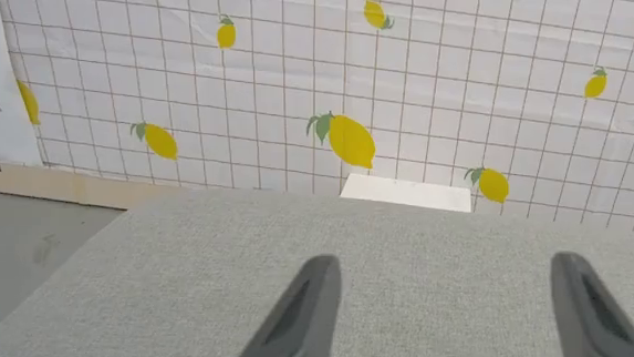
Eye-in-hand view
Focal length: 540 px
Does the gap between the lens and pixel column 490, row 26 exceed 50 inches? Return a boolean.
false
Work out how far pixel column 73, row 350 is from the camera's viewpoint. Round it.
29 centimetres
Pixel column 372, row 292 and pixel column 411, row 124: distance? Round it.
59 centimetres
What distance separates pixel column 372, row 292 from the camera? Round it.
32 centimetres
